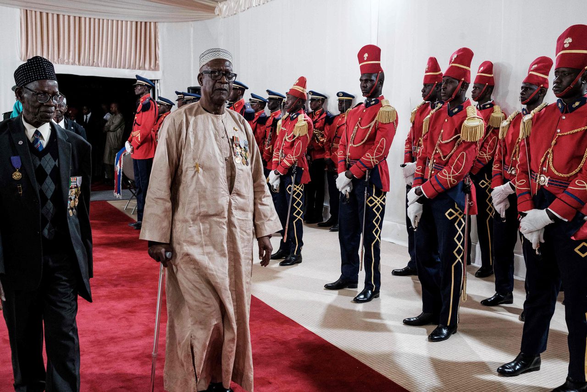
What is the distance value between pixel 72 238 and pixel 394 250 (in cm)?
461

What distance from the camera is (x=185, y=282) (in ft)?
8.07

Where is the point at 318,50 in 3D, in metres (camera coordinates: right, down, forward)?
(0.40, -2.28, 8.32)

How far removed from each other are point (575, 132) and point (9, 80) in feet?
31.7

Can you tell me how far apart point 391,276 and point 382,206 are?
1.14 m

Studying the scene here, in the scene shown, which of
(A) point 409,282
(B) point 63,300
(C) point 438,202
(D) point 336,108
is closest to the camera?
(B) point 63,300

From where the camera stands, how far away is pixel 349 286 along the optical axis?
15.5 feet

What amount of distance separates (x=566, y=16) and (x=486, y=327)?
291 centimetres

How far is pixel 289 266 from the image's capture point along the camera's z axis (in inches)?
218

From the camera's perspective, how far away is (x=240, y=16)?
404 inches

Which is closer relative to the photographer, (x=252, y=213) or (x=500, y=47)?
(x=252, y=213)

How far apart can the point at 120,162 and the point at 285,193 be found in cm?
346

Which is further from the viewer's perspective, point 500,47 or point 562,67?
point 500,47

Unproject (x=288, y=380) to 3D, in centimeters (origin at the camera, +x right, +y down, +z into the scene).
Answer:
(-3, 102, 294)

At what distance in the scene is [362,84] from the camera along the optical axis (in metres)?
4.35

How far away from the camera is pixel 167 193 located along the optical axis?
2441mm

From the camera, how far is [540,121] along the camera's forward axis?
2.84 m

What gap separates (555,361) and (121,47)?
9711mm

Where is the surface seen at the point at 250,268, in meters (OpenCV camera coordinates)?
(-0.22, 0.36, 2.66)

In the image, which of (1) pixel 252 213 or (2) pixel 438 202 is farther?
(2) pixel 438 202

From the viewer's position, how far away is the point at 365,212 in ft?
14.2

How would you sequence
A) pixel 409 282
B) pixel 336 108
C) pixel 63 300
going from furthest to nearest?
1. pixel 336 108
2. pixel 409 282
3. pixel 63 300

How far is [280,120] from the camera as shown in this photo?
6160mm
